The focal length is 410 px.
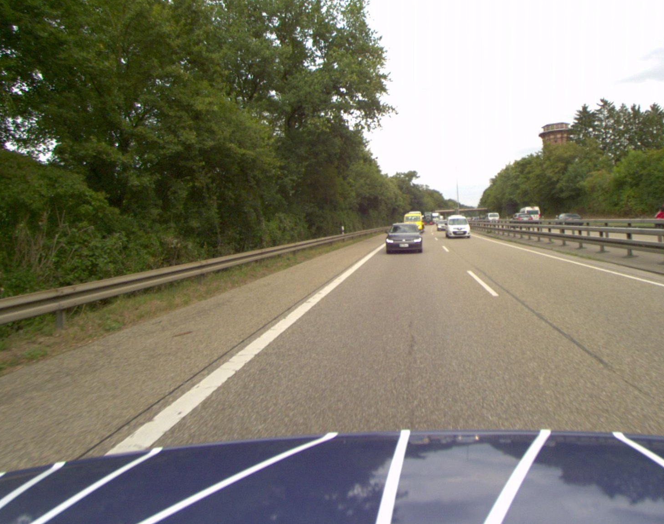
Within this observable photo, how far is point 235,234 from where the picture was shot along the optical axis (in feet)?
68.4

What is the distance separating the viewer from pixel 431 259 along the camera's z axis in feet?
54.2

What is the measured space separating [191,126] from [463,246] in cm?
1453

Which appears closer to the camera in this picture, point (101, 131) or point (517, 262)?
point (517, 262)

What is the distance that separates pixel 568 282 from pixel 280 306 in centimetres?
682

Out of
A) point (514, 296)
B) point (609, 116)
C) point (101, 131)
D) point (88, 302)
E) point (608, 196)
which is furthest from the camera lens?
point (609, 116)

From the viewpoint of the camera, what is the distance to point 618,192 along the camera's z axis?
144 ft

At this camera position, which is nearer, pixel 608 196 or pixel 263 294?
pixel 263 294

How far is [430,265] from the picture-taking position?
1437 centimetres

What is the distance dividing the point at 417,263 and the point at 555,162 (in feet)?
200

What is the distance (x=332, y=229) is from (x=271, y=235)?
624 inches

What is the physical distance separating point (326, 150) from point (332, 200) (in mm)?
10369

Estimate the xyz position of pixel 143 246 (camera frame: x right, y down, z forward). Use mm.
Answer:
(-5542, -553, 13898)

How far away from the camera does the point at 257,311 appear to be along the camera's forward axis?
28.3 ft

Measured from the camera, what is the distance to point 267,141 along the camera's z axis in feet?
69.1

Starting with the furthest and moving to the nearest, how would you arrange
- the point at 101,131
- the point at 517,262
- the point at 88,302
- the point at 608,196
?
the point at 608,196 > the point at 101,131 > the point at 517,262 > the point at 88,302

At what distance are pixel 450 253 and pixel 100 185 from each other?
1361cm

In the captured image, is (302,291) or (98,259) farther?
(98,259)

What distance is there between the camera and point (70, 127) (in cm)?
1505

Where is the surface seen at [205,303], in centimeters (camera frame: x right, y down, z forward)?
(-264, 86, 981)

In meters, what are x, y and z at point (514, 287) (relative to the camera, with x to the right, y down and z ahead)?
(4.27, 0.60, 9.11)

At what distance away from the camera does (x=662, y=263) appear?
10550 mm

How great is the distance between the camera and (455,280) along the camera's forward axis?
10698mm
